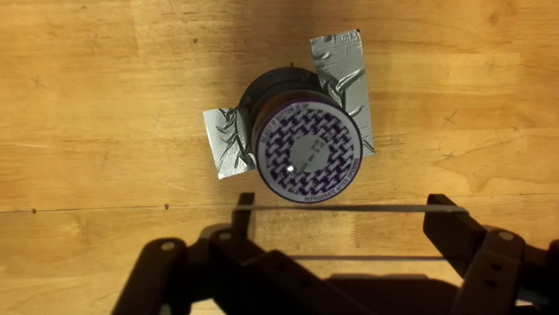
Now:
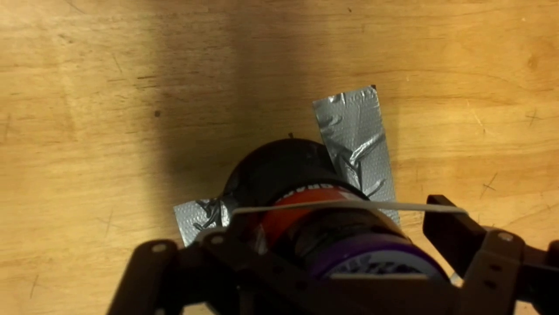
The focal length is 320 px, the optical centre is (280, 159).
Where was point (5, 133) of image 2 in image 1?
[93, 47]
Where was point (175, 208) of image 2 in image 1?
[204, 113]
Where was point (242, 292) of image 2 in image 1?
on the gripper
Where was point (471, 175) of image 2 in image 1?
[435, 109]
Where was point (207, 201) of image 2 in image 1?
[226, 110]
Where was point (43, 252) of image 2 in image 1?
[113, 136]
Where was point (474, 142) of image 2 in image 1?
[438, 82]
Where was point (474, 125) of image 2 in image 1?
[439, 67]
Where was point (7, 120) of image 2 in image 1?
[94, 38]
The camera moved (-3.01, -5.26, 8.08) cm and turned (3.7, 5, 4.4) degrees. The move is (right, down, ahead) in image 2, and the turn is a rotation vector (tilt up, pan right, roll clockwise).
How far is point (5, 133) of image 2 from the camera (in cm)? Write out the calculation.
In image 1: (93, 47)
Lens distortion: small
Corrected for the turn = (93, 47) rotated by (-3.7, -5, -4.4) degrees = (50, 80)
Shift in y = 80 - 133 = -53 px
Pixels from centre = 80 - 159 = -79 px
Depth = (focal length * move down - pixels from centre * move ahead) / shift = (320 * (-5.26) - (-79) * 8.08) / (-53) = (-1683.2 - (-638.32)) / (-53) = -1044.88 / (-53) = 19.7 cm
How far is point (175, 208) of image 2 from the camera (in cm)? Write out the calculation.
In image 1: (204, 113)
Lens distortion: small
Corrected for the turn = (204, 113) rotated by (-3.7, -5, -4.4) degrees = (172, 140)
Shift in y = 140 - 208 = -68 px
Pixels from centre = 140 - 159 = -19 px
Depth = (focal length * move down - pixels from centre * move ahead) / shift = (320 * (-5.26) - (-19) * 8.08) / (-68) = (-1683.2 - (-153.52)) / (-68) = -1529.68 / (-68) = 22.5 cm
